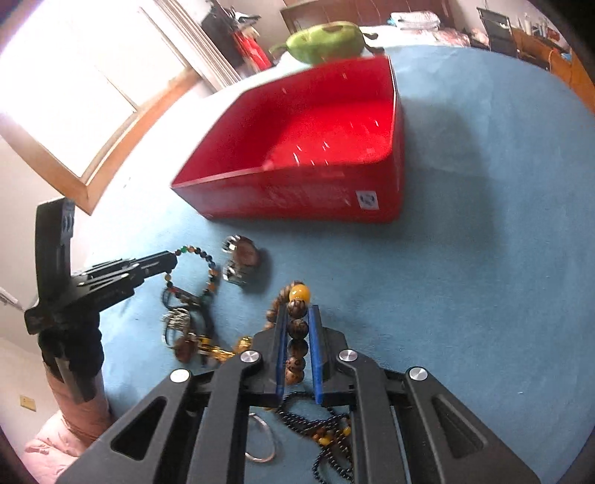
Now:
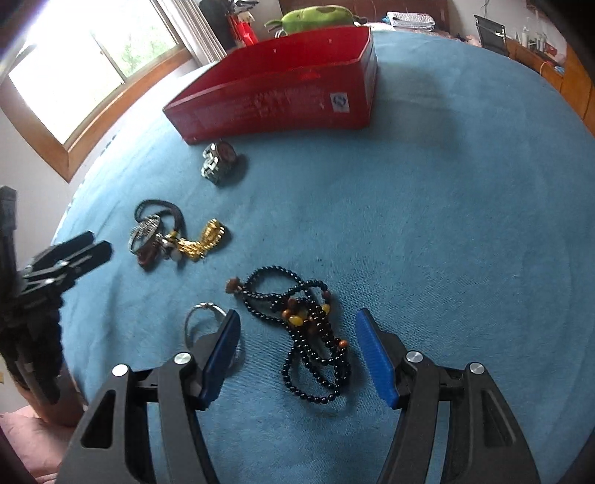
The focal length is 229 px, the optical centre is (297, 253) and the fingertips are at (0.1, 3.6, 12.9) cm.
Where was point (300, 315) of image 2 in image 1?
[327, 437]
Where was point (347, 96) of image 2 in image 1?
[376, 195]
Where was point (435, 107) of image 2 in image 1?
[472, 175]
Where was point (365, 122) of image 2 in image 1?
[396, 213]
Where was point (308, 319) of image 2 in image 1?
[333, 440]
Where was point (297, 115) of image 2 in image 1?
[319, 209]
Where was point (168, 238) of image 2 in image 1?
[201, 344]
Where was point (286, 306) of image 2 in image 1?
[316, 431]
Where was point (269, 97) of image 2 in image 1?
[288, 191]
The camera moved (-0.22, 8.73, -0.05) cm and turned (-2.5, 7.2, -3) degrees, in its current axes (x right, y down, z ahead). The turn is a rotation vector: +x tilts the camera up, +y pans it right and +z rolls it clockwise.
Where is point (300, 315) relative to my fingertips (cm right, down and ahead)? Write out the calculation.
Match in image 1: (327, 437)
Lens distortion: too large to triangulate
Depth ≈ 12.5 cm
Right of the camera = (x − centre x) × depth ÷ focal length = (300 − 297) × 12.5 ÷ 229 = 0.2 cm
Down from the camera = (y − centre y) × depth ÷ focal length = (315 − 253) × 12.5 ÷ 229 = 3.4 cm
From the fingertips = (right, down, depth) − fingertips = (0.2, 3.4, 12.5) − (0.1, 3.6, 12.9) = (0.1, -0.2, -0.4) cm
Between the fingers? yes
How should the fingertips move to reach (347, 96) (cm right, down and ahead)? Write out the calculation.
Match in image 1: (376, 195)
Lens distortion: too large to triangulate
Depth ≈ 15.9 cm
Right of the camera ≈ 4.3 cm
Down from the camera ≈ -13.4 cm
From the fingertips = (right, down, depth) − fingertips = (4.3, -13.4, 15.9) − (0.1, 3.6, 12.9) = (4.2, -17.0, 3.0) cm
Between the fingers? no
